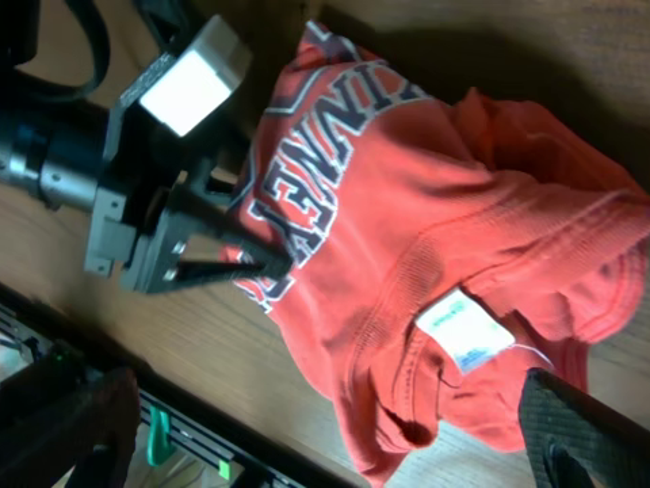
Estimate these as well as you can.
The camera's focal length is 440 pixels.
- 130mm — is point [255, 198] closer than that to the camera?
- no
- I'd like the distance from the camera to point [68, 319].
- about 513mm
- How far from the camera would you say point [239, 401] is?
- about 415mm
